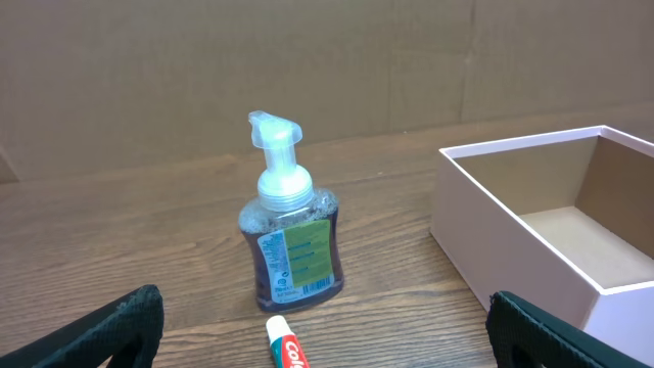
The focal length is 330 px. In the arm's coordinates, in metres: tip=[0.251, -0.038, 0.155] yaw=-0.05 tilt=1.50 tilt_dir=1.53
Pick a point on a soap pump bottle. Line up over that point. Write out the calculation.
Soap pump bottle: at (291, 240)
Where the gripper would land: below the picture
Gap right in the picture ≈ -0.034 m
Gap up in the picture ≈ 0.136 m
Picture right, in the arm's axes = (cos(yaw), sin(yaw)) = (cos(-0.05), sin(-0.05)) = (0.999, -0.050)
Picture up, in the arm's axes = (-sin(yaw), cos(yaw)) = (0.050, 0.999)
Move = gap right * picture right + gap up * picture up = -0.034 * (0.999, -0.050) + 0.136 * (0.050, 0.999) = (-0.027, 0.138) m
Goal = tip + move = (0.251, -0.038) + (-0.027, 0.138) = (0.224, 0.100) m
Distance to move = sqrt((-0.027)^2 + 0.138^2) = 0.141 m
Already lined up (within 0.02 m)? 0.141 >= 0.02, so no
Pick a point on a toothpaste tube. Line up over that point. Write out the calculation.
Toothpaste tube: at (286, 350)
Where the gripper would land: below the picture
Gap right in the picture ≈ -0.039 m
Gap up in the picture ≈ 0.085 m
Picture right, in the arm's axes = (cos(yaw), sin(yaw)) = (cos(-0.05), sin(-0.05)) = (0.999, -0.050)
Picture up, in the arm's axes = (-sin(yaw), cos(yaw)) = (0.050, 0.999)
Move = gap right * picture right + gap up * picture up = -0.039 * (0.999, -0.050) + 0.085 * (0.050, 0.999) = (-0.035, 0.087) m
Goal = tip + move = (0.251, -0.038) + (-0.035, 0.087) = (0.216, 0.049) m
Distance to move = sqrt((-0.035)^2 + 0.087^2) = 0.094 m
Already lined up (within 0.02 m)? 0.094 >= 0.02, so no
